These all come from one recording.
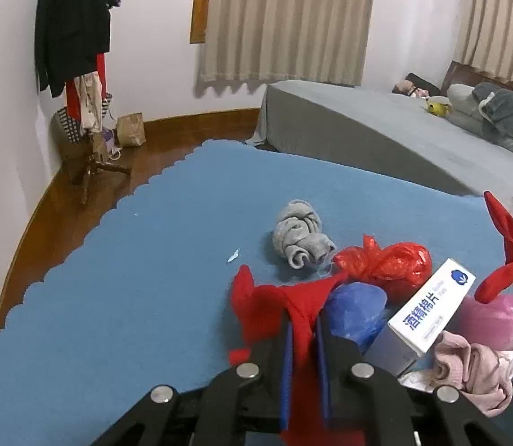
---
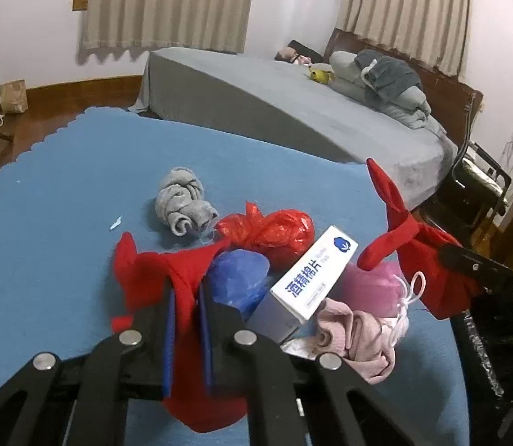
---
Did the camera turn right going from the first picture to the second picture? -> yes
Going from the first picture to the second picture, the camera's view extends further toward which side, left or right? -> right
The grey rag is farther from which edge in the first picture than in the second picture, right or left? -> left
